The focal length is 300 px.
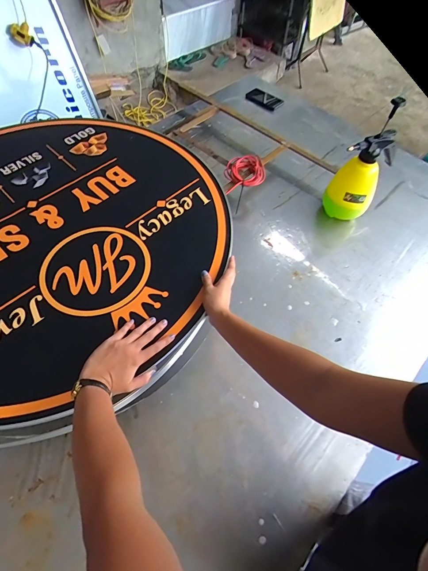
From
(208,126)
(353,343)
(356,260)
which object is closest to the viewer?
(353,343)

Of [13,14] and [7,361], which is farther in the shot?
[13,14]

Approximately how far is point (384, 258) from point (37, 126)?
1.153 metres

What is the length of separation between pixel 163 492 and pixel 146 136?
955 mm

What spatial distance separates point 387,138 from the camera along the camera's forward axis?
808 mm

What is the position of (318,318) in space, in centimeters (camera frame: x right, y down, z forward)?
(27.7, 8.8, 79.8)

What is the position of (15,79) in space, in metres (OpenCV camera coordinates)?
(-1.069, -1.110, 1.627)

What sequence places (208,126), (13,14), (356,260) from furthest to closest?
(13,14)
(208,126)
(356,260)

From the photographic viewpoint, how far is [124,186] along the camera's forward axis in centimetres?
84.0

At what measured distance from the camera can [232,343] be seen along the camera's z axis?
1.792ft

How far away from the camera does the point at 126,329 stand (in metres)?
0.578

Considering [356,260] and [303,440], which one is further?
[356,260]

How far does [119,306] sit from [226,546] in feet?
1.606

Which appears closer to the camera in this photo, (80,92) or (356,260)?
(356,260)

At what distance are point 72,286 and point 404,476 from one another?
634 millimetres

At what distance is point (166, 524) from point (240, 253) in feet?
2.158

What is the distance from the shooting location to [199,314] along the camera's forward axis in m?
0.631

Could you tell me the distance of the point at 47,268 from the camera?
2.185 ft

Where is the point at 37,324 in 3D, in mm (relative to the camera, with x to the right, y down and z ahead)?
(-347, 76, 595)

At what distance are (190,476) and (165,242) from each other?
20.11 inches

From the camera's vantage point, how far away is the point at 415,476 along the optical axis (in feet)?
1.003

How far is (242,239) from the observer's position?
3.032 feet

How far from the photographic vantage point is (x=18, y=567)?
0.530 metres
